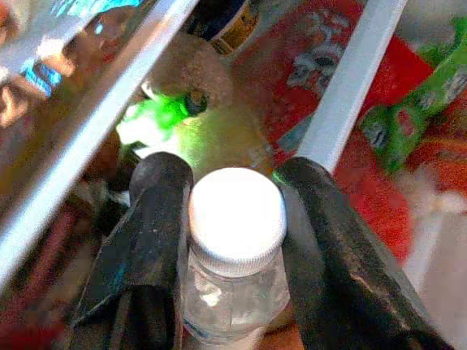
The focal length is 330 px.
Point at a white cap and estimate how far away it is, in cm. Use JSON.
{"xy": [236, 205], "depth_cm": 8.6}
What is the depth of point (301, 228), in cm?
7.6
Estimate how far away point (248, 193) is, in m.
0.088
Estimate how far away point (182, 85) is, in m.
0.415
